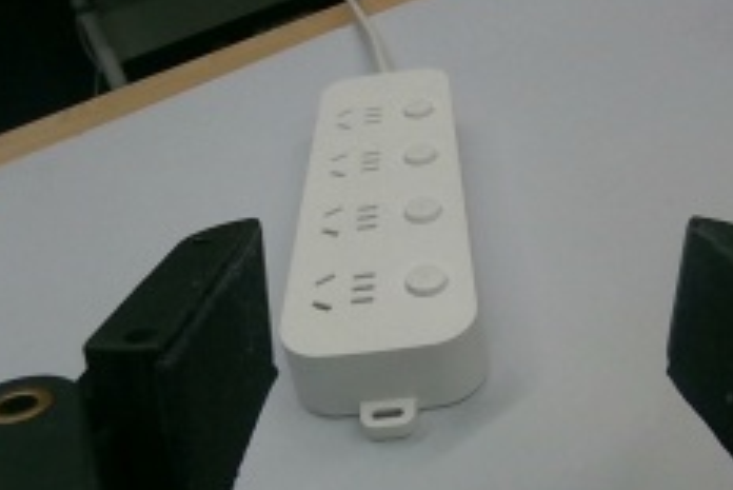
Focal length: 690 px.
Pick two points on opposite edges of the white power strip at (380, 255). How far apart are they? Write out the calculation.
True size: about 6.7 cm
Opposite edges: (291, 268), (470, 244)
Apparent size = sqrt((470 - 291)^2 + (268 - 244)^2) = 181 px
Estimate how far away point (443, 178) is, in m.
0.291
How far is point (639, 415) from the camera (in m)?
0.226
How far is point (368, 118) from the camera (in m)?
0.338
